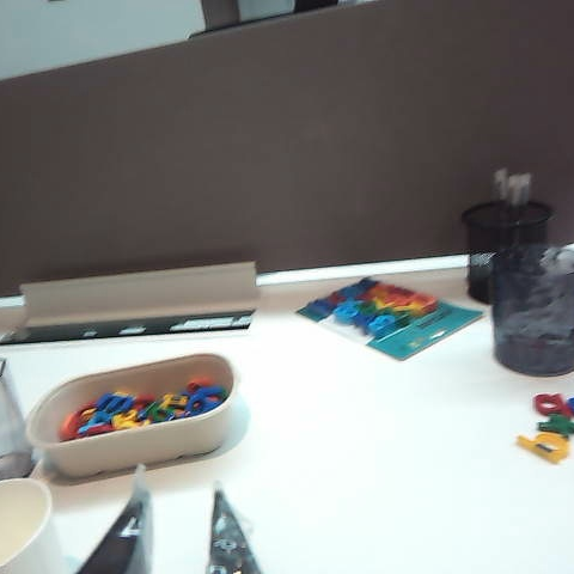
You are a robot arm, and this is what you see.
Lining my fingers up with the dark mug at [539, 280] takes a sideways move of 255 millimetres right.
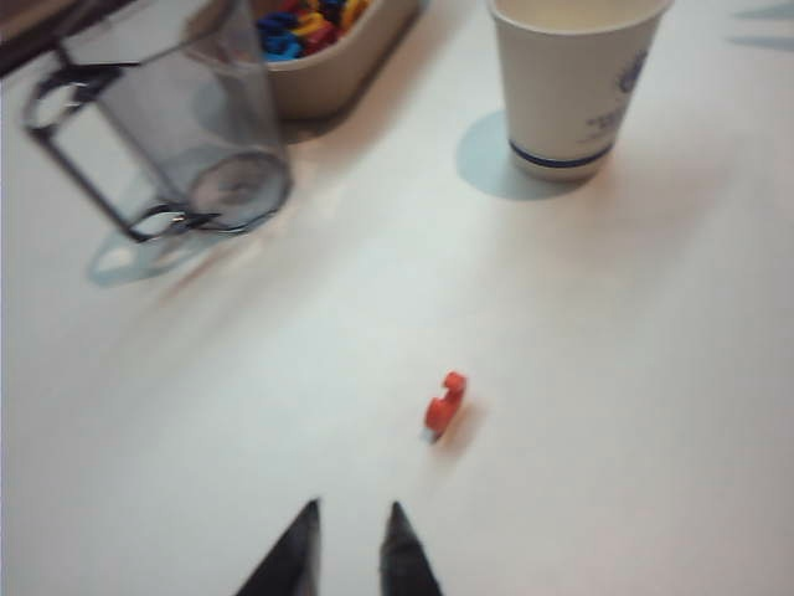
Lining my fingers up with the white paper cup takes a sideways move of 71 millimetres right.
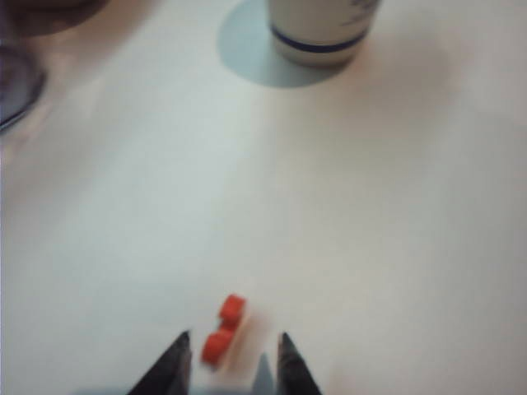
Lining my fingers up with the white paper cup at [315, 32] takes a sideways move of 29 millimetres right.
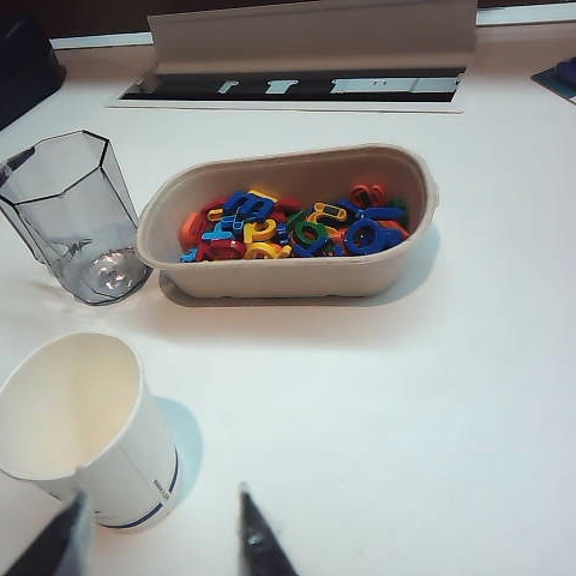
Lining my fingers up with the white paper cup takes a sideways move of 64 millimetres left.
